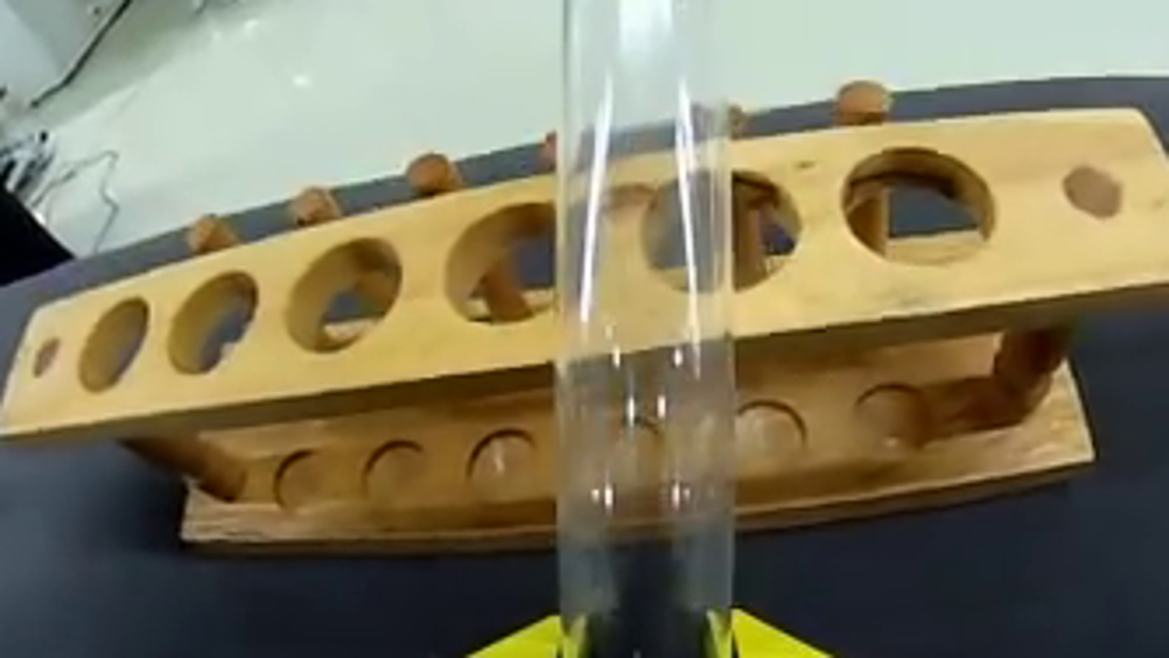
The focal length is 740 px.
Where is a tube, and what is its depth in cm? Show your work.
Position in the image: (649, 379)
Edge pixels: (558, 514), (733, 514)
Apparent span = 733 - 558 = 175 px
True span ≈ 2.4 cm
Distance from the camera = focal length × true span / apparent span = 740 × 2.4 / 175 = 10.1 cm
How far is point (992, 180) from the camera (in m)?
0.099
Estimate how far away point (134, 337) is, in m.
0.125
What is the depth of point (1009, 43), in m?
1.406
